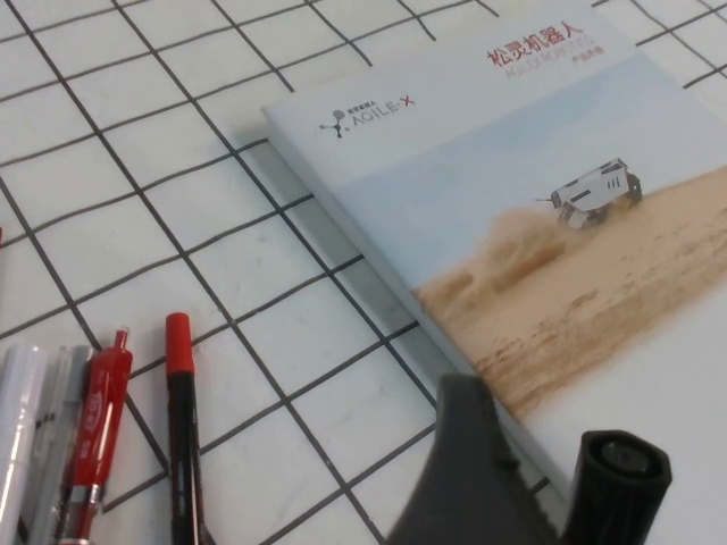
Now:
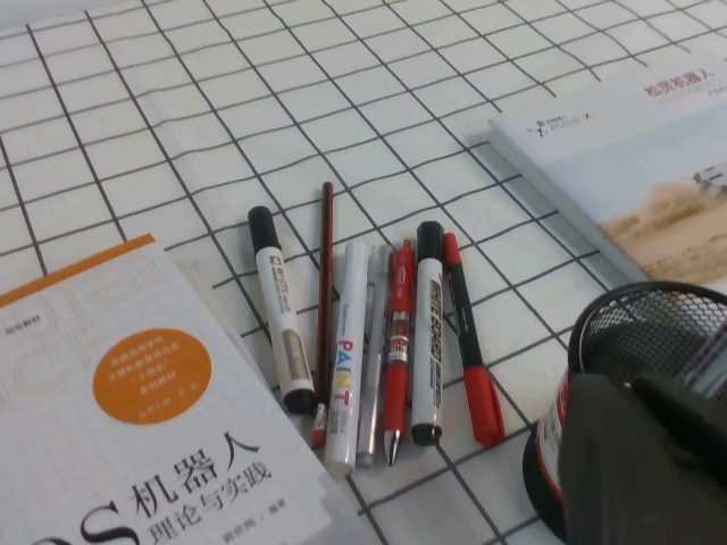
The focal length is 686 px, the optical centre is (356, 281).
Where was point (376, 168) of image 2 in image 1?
[85, 190]
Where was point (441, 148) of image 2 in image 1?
[194, 151]
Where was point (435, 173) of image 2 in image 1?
[181, 196]
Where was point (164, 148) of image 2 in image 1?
out of view
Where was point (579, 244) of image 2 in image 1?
[391, 313]
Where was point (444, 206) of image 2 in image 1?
[190, 255]
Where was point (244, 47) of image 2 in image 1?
out of view
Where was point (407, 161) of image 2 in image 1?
[137, 176]
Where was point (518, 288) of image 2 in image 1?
[294, 403]
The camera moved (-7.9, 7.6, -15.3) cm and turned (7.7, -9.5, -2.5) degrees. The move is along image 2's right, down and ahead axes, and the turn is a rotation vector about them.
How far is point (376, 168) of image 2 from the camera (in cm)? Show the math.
Match in image 1: (85, 190)
Lens distortion: small
Corrected for the turn = (85, 190) rotated by (-7.7, 9.5, 2.5) degrees = (213, 276)
Disparity in x = 213 - 376 = -163 px
Pixels from centre = 213 - 356 = -143 px
Depth = (focal length × move right - pixels from centre × move ahead) / disparity = (686 × (-7.9) - (-143) × (-15.3)) / (-163) = (-5419.4 - 2187.9) / (-163) = -7607.3 / (-163) = 46.7 cm
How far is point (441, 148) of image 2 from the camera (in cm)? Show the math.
Match in image 1: (194, 151)
Lens distortion: small
Corrected for the turn = (194, 151) rotated by (-7.7, 9.5, 2.5) degrees = (316, 243)
Disparity in x = 316 - 441 = -125 px
Pixels from centre = 316 - 356 = -40 px
Depth = (focal length × move right - pixels from centre × move ahead) / disparity = (686 × (-7.9) - (-40) × (-15.3)) / (-125) = (-5419.4 - 612) / (-125) = -6031.4 / (-125) = 48.3 cm
